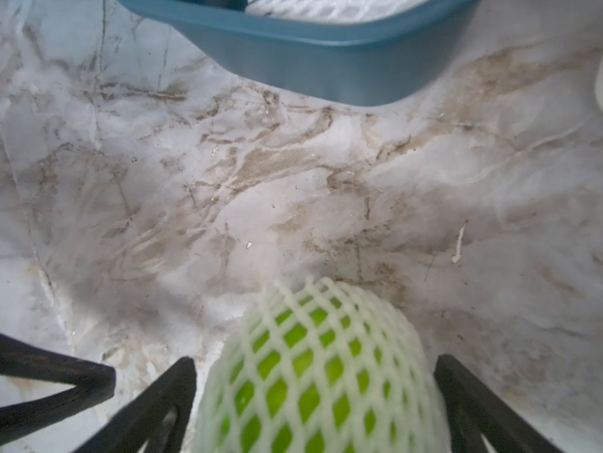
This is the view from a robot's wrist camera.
Find the distance between the surface at x=556, y=298 and the camera.
Approximately 0.103 m.

So which is further, the surface at x=488, y=90 or the surface at x=63, y=279?
The surface at x=63, y=279.

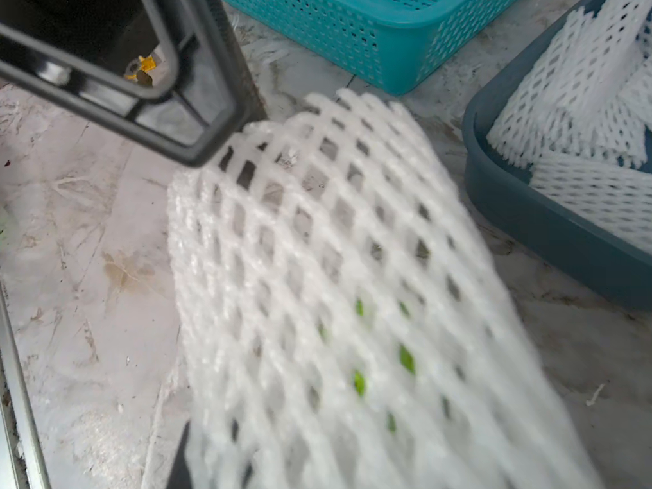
Find the distance between the surface at x=255, y=486 and the camera.
Approximately 0.069 m.

